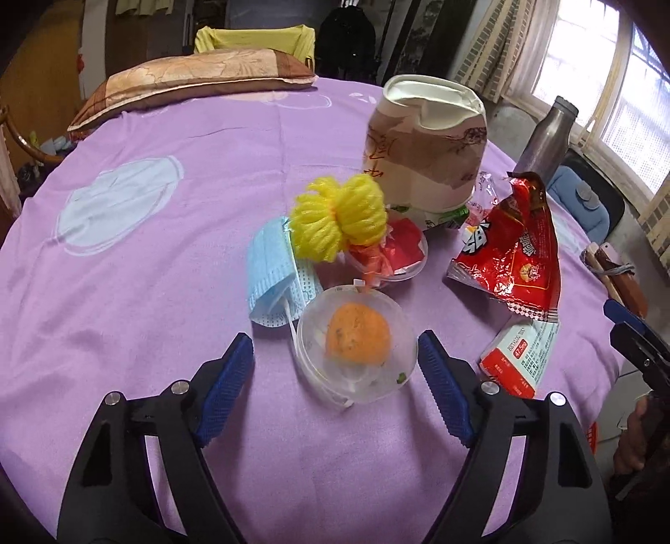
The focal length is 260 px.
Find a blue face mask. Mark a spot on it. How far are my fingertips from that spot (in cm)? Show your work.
Where the fingertips would meet: pixel (335, 335), depth: about 13.1 cm
Blue face mask: pixel (276, 275), depth: about 11.7 cm
Forward = object depth - fingertip depth = 11.7 - 13.1 = -1.4 cm
Right of the fingertips: about -2.7 cm
Down from the fingertips: about -3.1 cm
Total distance = sqrt(forward^2 + right^2 + down^2) = sqrt((-1.4)^2 + (-2.7)^2 + (-3.1)^2) = 4.3 cm
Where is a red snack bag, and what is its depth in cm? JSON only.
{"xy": [515, 246], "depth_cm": 15.9}
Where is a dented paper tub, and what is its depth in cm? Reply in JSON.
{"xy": [425, 146], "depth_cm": 13.4}
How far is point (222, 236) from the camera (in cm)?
17.5
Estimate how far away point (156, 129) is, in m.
0.293
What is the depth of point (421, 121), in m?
0.115
